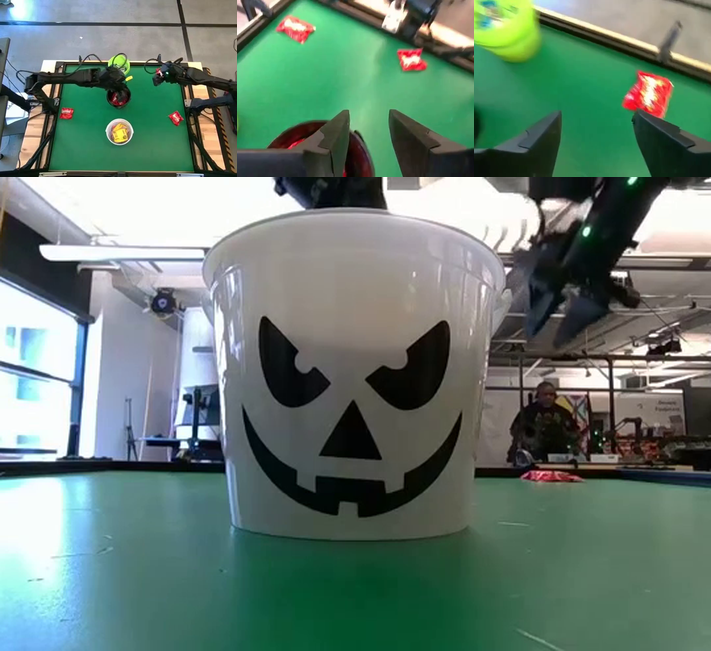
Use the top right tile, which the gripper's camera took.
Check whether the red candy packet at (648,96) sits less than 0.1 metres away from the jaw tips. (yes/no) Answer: no
